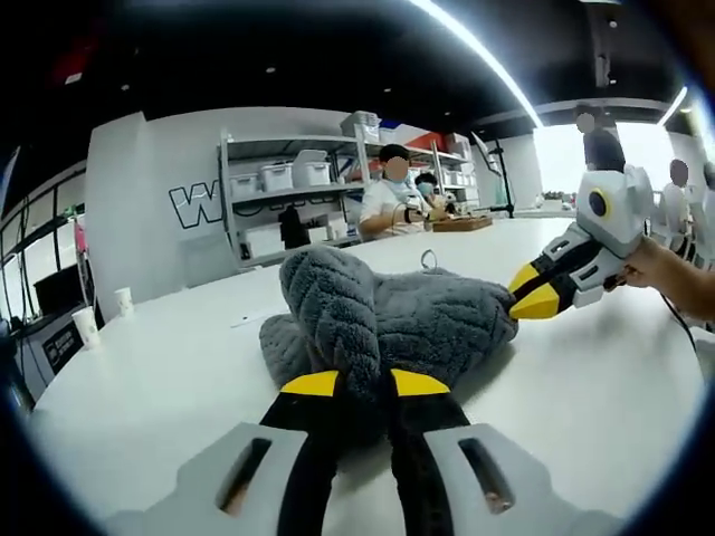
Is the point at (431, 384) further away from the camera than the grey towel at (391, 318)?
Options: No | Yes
No
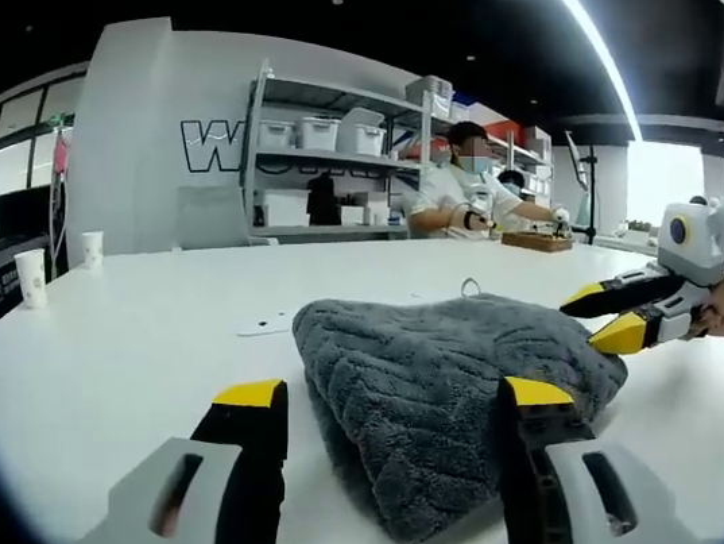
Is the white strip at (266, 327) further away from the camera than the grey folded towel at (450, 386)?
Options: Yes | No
Yes
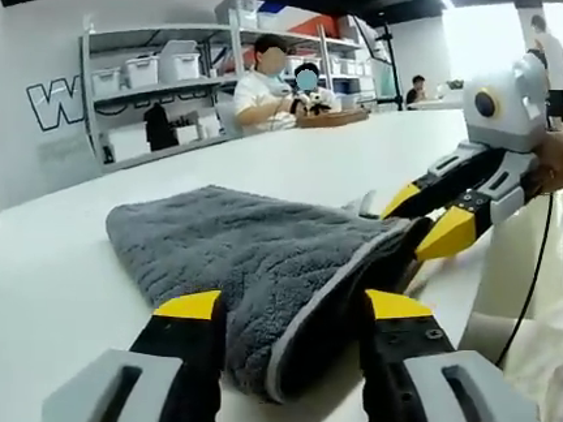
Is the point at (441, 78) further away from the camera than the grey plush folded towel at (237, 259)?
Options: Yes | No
Yes
